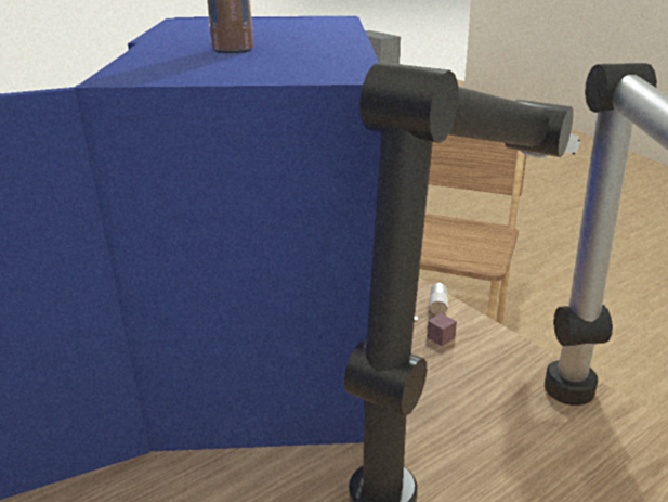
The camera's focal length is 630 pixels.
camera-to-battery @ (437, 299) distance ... 1.125 meters.
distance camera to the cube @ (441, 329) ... 1.044 meters.
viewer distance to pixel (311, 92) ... 0.642 meters.
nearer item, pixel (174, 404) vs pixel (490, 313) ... Pixel (174, 404).
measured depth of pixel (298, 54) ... 0.785 meters.
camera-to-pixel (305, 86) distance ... 0.639 meters.
